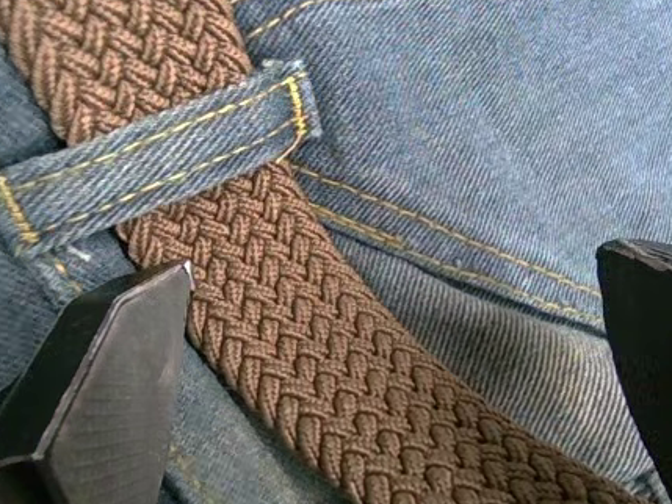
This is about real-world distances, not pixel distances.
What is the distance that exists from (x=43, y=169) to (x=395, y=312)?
0.204 feet

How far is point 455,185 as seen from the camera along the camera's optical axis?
0.382ft

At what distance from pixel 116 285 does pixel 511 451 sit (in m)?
0.061

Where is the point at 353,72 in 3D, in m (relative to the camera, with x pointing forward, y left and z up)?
(0.114, -0.003, 0.033)

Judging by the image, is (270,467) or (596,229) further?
(596,229)

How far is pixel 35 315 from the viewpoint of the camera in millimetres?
94

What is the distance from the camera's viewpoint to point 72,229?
0.309 ft

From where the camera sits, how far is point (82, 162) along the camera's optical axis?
9.4 centimetres

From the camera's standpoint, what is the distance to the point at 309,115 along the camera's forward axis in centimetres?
11.0

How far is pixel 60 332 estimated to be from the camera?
2.85 inches

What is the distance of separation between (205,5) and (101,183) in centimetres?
3.6

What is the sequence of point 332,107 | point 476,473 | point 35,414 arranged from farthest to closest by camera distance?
point 332,107 > point 476,473 > point 35,414

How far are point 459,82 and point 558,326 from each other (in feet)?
0.168

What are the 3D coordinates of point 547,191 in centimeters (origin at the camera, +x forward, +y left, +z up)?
(12.3, -4.3, 1.2)

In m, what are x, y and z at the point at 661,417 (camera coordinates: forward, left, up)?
(0.077, -0.042, -0.021)

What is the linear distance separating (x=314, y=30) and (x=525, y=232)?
2.16 inches

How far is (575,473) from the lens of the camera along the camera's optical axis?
0.088 m

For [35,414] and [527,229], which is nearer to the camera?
[35,414]

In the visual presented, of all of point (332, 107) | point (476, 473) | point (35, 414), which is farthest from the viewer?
point (332, 107)

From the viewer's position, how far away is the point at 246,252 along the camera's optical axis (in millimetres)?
106

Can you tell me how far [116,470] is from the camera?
0.069 meters

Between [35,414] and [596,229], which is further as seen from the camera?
[596,229]

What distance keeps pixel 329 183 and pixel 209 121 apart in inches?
0.94
